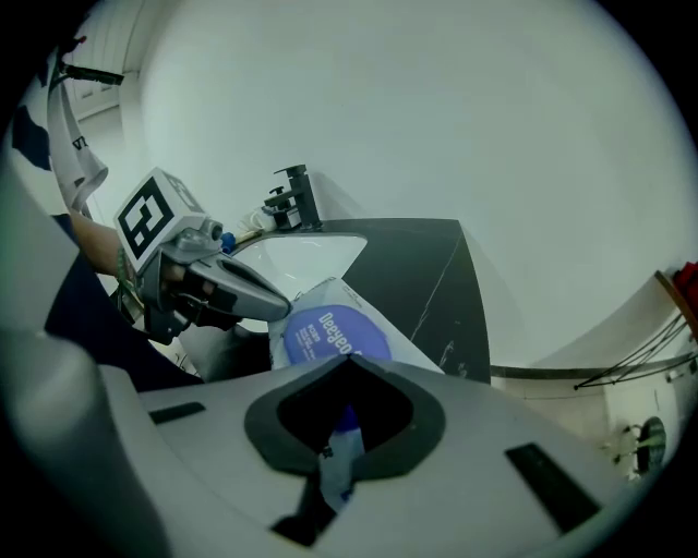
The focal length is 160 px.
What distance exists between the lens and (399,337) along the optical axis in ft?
0.390

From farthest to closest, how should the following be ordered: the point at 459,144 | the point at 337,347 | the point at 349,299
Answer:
1. the point at 459,144
2. the point at 349,299
3. the point at 337,347

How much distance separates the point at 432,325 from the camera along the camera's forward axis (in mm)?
148

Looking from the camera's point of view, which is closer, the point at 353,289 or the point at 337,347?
the point at 337,347

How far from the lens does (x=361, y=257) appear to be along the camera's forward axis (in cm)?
28.4

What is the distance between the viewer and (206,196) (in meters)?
0.700

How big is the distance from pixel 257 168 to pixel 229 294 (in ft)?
1.873

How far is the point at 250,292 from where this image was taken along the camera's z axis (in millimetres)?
137

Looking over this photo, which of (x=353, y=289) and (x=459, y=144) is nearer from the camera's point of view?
(x=353, y=289)

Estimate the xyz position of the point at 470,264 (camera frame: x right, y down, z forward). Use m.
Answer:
(0.174, -0.017, 0.207)

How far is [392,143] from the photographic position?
0.995ft

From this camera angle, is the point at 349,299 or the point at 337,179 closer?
the point at 349,299

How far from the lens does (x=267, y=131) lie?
0.378 meters

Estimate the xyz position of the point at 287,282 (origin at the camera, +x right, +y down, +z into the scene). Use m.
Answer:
(-0.186, 0.020, 0.469)

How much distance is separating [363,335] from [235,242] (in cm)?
59.2

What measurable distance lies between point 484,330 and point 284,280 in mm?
487

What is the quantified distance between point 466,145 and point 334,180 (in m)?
0.329

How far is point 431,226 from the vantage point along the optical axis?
1.096 feet

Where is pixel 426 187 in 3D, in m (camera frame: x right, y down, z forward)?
(0.176, -0.202, 0.332)

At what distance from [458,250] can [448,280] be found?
0.290 feet

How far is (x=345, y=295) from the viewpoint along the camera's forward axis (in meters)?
0.165

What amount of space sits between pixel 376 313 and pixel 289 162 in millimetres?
515

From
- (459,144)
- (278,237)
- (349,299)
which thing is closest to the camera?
(349,299)
